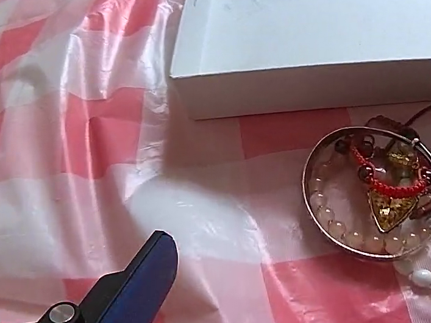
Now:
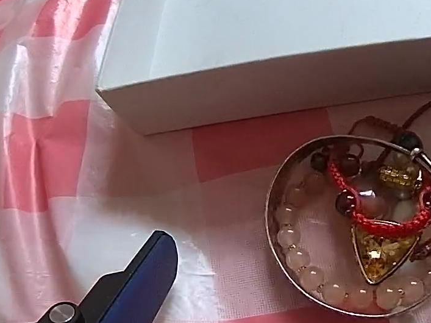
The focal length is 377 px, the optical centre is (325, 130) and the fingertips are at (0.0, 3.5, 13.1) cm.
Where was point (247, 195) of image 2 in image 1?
[285, 169]
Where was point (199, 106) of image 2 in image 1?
[251, 98]
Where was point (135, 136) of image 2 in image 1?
[186, 120]
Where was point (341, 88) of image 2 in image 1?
[358, 93]
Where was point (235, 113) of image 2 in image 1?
[277, 106]
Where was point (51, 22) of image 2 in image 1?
[101, 18]
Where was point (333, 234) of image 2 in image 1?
[351, 199]
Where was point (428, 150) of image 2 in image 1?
[425, 141]
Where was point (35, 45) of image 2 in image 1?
[88, 36]
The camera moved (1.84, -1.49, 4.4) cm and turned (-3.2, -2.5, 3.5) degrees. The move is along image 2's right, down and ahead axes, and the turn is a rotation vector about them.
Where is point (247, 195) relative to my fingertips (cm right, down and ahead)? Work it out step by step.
Same point in image 1: (285, 169)
Lens distortion: small
Without the rotation = (285, 169) rotated by (3.2, 2.5, -3.5) degrees = (303, 150)
Parallax in x = 303 - 247 = 56 px
Pixels from centre = 303 - 325 = -22 px
Depth = (focal length · move right - pixels from centre · move ahead) / parallax = (377 · 1.84 - (-22) · 4.4) / 56 = (693.68 - (-96.8)) / 56 = 790.48 / 56 = 14.1 cm
Right of the camera = (x - centre x) · depth / focal length = (247 - 325) · 14.1 / 377 = -2.9 cm
Down from the camera = (y - centre y) · depth / focal length = (195 - 130) · 14.1 / 377 = 2.4 cm
Offset = (right, down, depth) - fingertips = (-2.9, 2.4, 14.1) - (0.0, 3.5, 13.1) = (-2.9, -1.1, 1.0) cm
Between the fingers? maybe
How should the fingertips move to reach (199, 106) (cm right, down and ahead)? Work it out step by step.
Same point in image 1: (251, 98)
Lens distortion: small
Without the rotation = (251, 98) rotated by (3.2, 2.5, -3.5) degrees = (265, 81)
Parallax in x = 265 - 199 = 66 px
Pixels from centre = 265 - 325 = -60 px
Depth = (focal length · move right - pixels from centre · move ahead) / parallax = (377 · 1.84 - (-60) · 4.4) / 66 = (693.68 - (-264)) / 66 = 957.68 / 66 = 14.5 cm
Right of the camera ≈ -5.0 cm
Down from the camera ≈ -1.0 cm
Offset = (right, down, depth) - fingertips = (-5.0, -1.0, 14.5) - (0.0, 3.5, 13.1) = (-5.0, -4.5, 1.4) cm
Between the fingers? no
